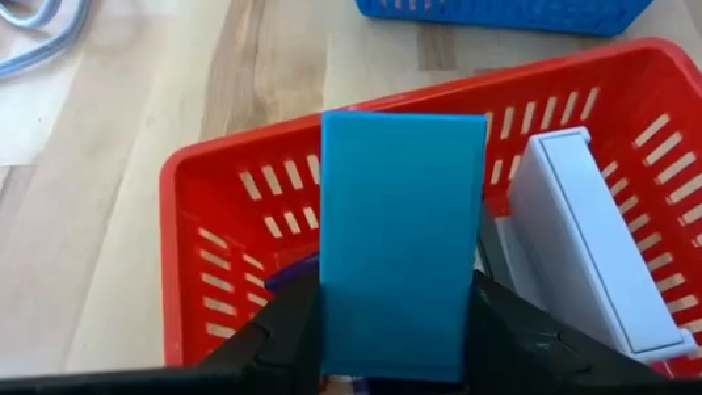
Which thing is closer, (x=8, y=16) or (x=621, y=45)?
(x=621, y=45)

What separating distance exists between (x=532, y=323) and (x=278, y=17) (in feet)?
0.671

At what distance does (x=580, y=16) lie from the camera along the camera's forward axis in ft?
0.609

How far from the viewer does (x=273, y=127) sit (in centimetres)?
12.3

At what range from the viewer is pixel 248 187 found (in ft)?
0.441

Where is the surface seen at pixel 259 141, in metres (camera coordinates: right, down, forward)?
(-0.026, -0.016, 0.121)

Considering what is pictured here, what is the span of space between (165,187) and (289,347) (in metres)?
0.068

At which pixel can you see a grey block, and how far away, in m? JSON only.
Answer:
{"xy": [592, 242], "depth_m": 0.098}

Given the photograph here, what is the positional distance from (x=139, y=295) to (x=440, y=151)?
13.3 cm

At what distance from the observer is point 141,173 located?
0.189m

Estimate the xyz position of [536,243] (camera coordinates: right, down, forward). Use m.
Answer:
(0.056, 0.014, 0.126)

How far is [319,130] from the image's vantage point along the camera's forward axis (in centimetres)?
12.3

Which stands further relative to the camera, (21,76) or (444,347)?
(21,76)

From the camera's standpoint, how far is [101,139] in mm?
201

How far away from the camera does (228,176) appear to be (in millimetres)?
127

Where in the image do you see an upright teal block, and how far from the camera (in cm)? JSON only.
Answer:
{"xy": [399, 263], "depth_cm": 9.0}

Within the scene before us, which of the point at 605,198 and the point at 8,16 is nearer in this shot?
the point at 605,198

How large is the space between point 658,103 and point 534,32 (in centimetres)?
9.3

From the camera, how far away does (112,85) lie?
8.51 inches
